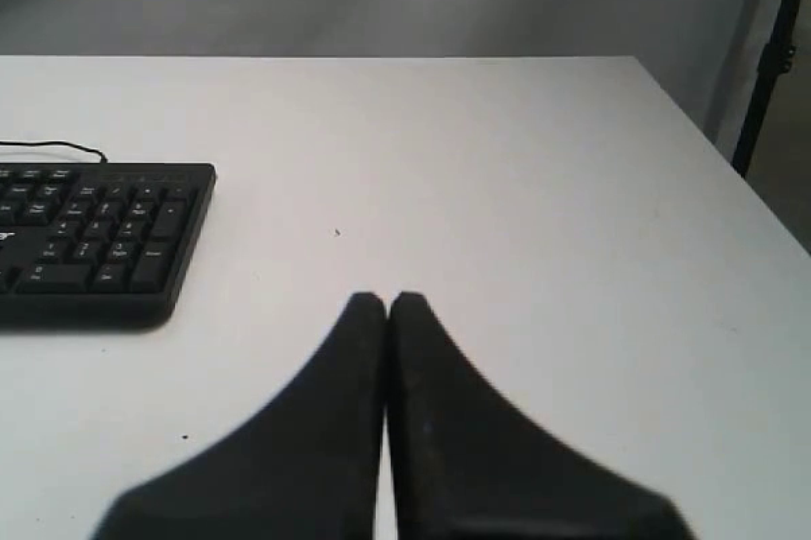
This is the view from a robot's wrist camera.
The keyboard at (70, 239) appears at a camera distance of 38.9 centimetres.
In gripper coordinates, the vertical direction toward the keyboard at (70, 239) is down.
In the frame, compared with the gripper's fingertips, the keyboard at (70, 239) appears higher.
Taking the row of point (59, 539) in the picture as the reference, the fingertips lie above it.
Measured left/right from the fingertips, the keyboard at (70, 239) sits 17.7 centimetres to the left.
